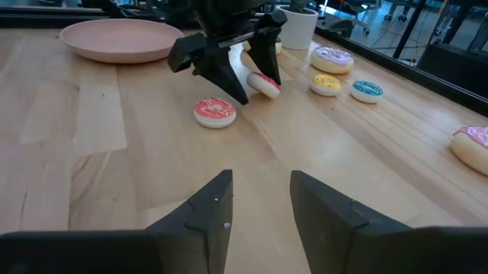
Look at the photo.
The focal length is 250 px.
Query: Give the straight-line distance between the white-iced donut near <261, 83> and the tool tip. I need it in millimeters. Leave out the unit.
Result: 234
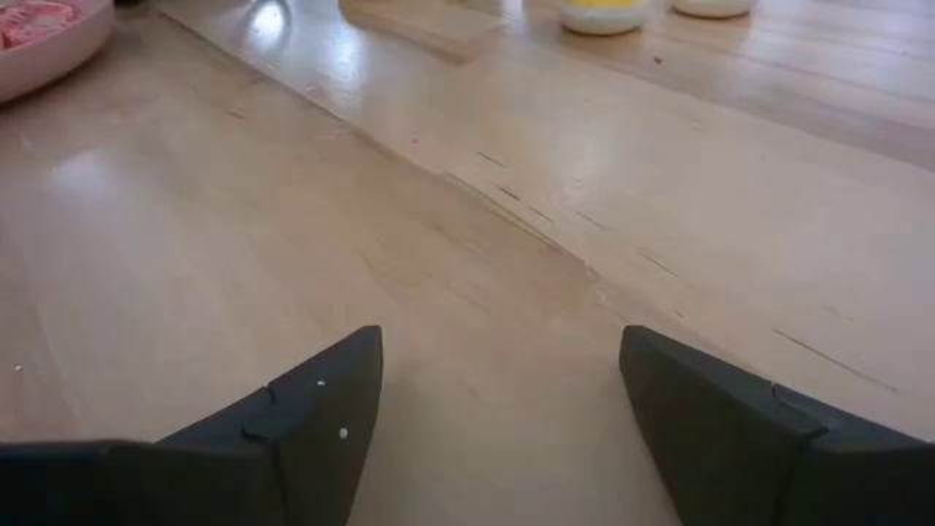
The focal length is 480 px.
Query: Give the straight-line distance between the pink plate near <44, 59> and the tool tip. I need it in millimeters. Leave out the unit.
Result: 309
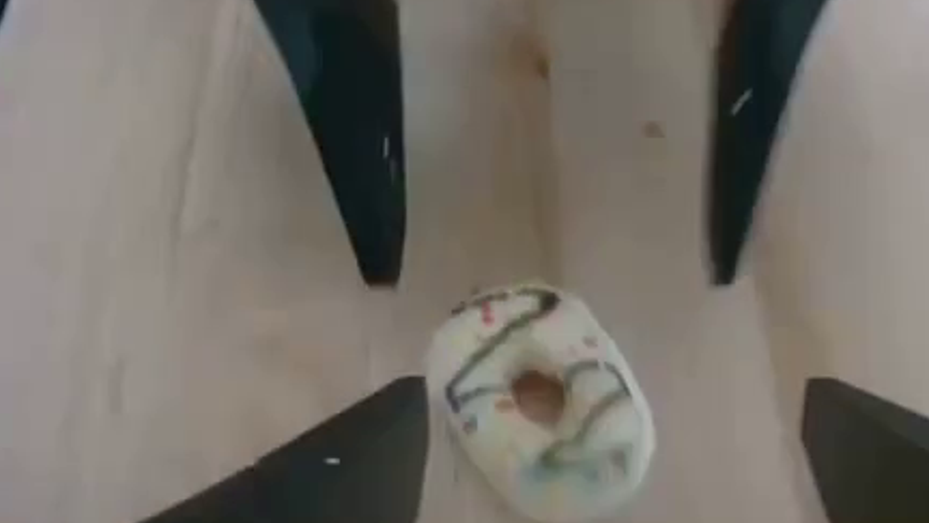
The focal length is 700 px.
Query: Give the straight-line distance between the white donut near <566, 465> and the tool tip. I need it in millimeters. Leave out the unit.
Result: 35
